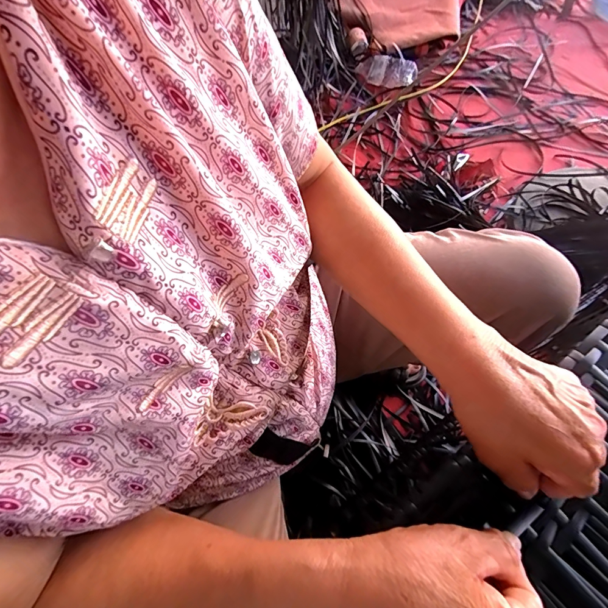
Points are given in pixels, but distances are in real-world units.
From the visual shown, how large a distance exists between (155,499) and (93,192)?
19.6 centimetres

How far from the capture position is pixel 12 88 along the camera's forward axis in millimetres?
124

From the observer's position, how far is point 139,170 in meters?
0.160

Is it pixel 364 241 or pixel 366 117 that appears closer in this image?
pixel 364 241

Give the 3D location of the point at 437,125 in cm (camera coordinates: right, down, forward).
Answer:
(43.9, -58.5, 113.2)

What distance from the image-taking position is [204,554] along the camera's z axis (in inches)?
8.56

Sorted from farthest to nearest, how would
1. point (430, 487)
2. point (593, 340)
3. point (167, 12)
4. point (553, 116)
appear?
point (553, 116) → point (593, 340) → point (430, 487) → point (167, 12)

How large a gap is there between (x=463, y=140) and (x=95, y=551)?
1.290 meters

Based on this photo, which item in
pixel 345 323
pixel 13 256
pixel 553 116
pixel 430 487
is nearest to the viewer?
pixel 13 256

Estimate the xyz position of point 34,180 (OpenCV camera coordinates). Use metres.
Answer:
(-0.110, -0.050, 0.140)

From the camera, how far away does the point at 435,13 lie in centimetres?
134.9

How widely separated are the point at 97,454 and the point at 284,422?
16.6 centimetres

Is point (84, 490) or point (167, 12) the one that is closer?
point (167, 12)

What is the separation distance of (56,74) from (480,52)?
169.7cm

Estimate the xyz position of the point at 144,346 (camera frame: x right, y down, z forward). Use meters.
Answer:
(-0.078, 0.021, 0.168)

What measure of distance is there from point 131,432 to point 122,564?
0.097 m

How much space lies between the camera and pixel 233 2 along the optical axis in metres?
0.189

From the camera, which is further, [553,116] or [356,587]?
[553,116]

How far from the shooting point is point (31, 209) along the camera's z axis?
142 mm

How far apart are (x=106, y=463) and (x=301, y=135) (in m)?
0.260

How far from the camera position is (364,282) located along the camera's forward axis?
0.288 metres

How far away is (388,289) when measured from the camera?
0.893 ft

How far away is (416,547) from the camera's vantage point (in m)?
0.192
